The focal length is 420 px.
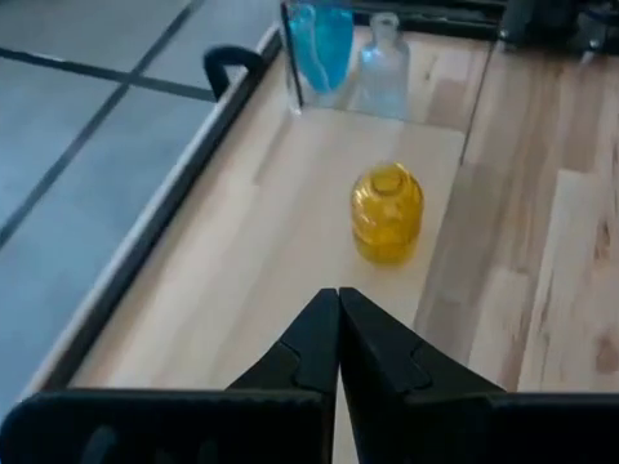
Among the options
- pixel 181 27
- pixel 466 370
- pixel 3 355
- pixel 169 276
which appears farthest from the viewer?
pixel 181 27

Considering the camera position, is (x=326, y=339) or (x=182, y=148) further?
(x=182, y=148)

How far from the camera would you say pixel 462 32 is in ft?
1.986

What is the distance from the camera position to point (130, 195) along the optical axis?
1.704 metres

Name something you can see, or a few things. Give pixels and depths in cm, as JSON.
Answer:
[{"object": "amber vase", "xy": [387, 213], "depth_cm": 33.9}]

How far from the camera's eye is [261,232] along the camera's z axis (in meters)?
0.436

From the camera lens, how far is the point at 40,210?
5.700ft

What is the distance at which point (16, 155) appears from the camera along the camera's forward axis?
1.950 metres

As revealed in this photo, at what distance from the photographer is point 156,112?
1.957 metres

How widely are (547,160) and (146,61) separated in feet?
7.246

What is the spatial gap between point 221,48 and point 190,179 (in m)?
0.210

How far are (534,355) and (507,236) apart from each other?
0.408ft

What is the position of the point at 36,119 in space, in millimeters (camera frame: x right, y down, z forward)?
(-1375, -569, 2068)

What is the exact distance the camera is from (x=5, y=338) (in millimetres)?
1444

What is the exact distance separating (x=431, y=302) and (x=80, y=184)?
1.778 metres

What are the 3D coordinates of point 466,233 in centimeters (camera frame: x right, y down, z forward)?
(16.8, 0.2, 45.1)

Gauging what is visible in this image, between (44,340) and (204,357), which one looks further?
(44,340)

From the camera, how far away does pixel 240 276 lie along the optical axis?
413 mm
